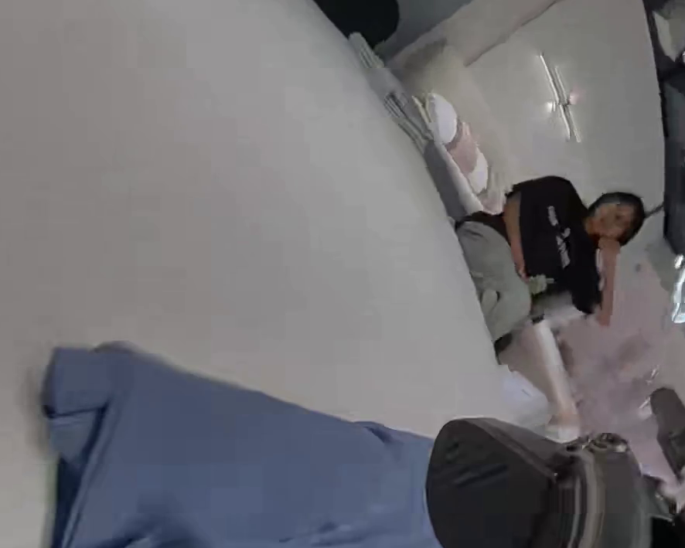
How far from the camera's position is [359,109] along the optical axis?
807 millimetres

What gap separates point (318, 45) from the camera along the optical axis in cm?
80.8

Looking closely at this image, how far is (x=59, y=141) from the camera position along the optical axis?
0.168m

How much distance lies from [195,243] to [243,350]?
64 mm

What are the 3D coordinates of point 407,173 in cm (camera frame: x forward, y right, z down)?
(92.6, 14.3, -20.8)

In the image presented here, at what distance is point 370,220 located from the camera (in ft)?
1.717

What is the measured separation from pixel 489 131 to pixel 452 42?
83.6 cm

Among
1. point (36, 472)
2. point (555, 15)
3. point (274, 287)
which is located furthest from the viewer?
point (555, 15)

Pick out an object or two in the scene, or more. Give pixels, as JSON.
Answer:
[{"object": "shirt", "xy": [193, 491]}]

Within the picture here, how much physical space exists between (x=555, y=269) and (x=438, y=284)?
1.191 meters

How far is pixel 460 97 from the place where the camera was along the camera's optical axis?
3217 millimetres

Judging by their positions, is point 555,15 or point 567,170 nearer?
point 555,15

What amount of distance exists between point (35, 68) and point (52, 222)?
0.313 ft

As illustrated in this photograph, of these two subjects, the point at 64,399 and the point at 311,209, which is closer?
the point at 64,399

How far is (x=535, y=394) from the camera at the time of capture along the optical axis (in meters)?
2.518

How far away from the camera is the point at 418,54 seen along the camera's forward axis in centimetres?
306.5

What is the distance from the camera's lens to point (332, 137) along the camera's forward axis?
21.61 inches

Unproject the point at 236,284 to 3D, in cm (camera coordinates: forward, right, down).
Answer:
(24.5, -6.0, 0.7)
